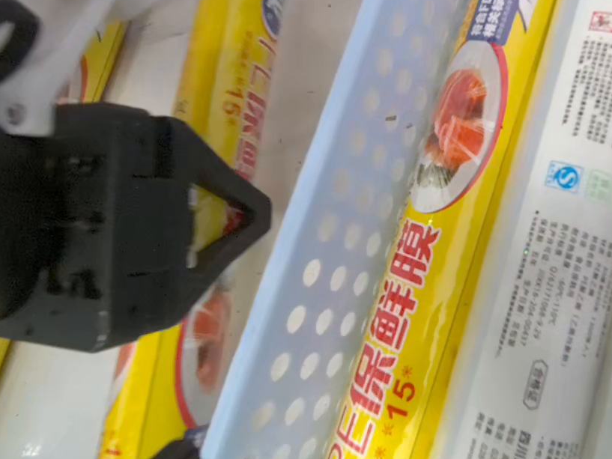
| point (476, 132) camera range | 0.182 m |
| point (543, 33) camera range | 0.181 m |
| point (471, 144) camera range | 0.182 m |
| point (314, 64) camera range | 0.286 m |
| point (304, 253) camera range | 0.170 m |
